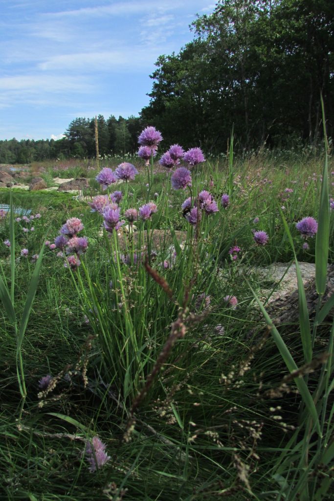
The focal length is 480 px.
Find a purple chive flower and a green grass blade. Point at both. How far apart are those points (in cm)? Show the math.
Purple chive flower: pixel (96, 454), depth: about 55.9 cm
Green grass blade: pixel (322, 226), depth: about 54.6 cm
Difference across the image: about 37.4 cm
Depth difference = 55.9 - 54.6 = 1.3 cm
Total distance = sqrt(difference across the image^2 + depth difference^2) = sqrt(37.4^2 + 1.3^2) = 37.4 cm
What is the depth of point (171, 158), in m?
0.801
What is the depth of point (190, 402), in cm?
66.7
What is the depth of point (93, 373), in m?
0.748
